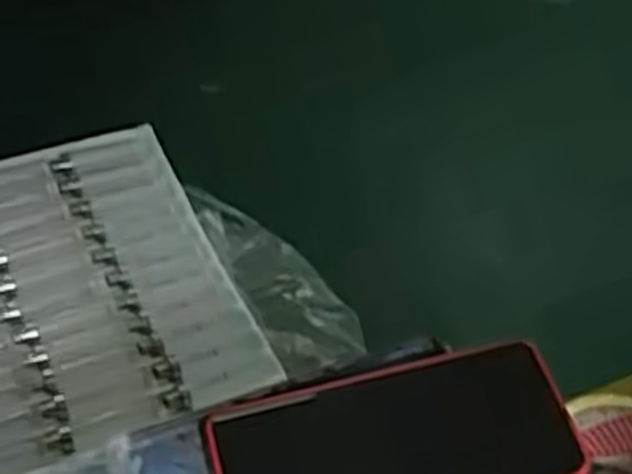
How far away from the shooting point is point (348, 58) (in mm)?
1172

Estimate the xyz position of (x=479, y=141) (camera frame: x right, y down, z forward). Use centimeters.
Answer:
(20.9, -12.2, 126.7)

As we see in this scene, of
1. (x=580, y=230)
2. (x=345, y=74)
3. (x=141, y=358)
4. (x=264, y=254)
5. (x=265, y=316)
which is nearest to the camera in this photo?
(x=141, y=358)

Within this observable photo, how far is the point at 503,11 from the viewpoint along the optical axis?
112.7 cm

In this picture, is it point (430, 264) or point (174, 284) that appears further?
point (430, 264)

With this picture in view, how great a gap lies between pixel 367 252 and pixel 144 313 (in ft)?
1.921

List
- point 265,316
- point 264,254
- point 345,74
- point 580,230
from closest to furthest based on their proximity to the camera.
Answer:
point 265,316, point 264,254, point 345,74, point 580,230

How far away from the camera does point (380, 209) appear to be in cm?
132.3

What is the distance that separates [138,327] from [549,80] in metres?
0.653

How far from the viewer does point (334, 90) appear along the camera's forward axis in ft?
3.965

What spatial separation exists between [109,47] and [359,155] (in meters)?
0.343

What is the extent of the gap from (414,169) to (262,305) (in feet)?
1.540

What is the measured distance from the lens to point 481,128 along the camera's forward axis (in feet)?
4.121

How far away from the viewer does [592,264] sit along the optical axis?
1355 mm

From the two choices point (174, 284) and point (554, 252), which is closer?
point (174, 284)

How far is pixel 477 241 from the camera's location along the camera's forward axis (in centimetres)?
135.5

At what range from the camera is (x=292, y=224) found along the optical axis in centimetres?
133.8

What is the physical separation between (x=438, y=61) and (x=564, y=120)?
19.1 centimetres

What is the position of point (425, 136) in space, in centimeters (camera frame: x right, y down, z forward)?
(13.9, -12.8, 125.6)

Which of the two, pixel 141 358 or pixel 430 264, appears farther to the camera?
pixel 430 264

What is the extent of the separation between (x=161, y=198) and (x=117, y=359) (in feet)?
0.598

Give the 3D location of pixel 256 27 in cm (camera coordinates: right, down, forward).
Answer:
(-7.1, -24.7, 116.7)

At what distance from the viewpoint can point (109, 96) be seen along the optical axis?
1209 millimetres
